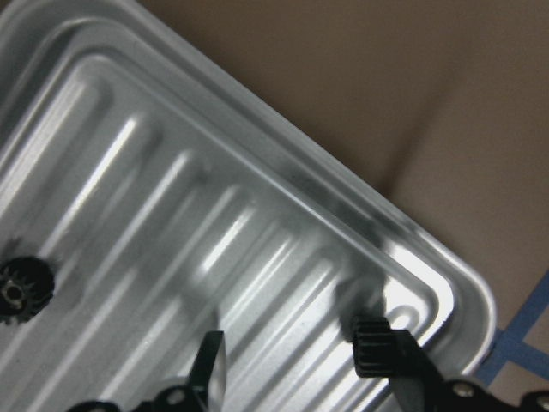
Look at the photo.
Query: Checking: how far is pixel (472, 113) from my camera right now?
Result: 17.4 centimetres
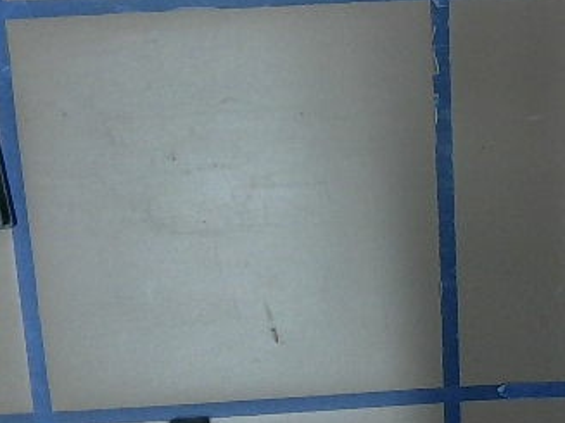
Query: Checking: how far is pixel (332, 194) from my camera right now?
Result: 46.1 centimetres
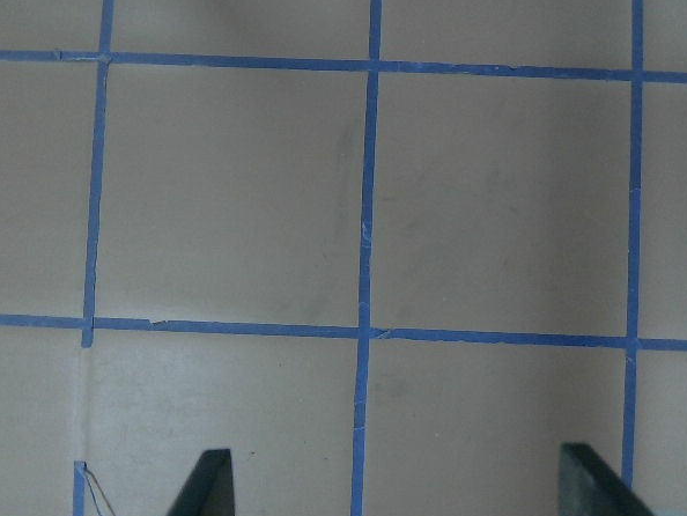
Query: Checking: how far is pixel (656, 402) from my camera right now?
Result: 47.2 centimetres
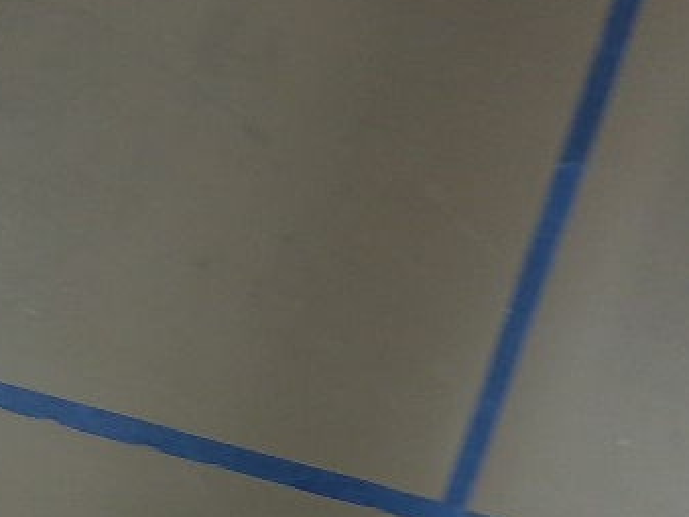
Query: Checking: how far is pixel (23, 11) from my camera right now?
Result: 30.9 centimetres
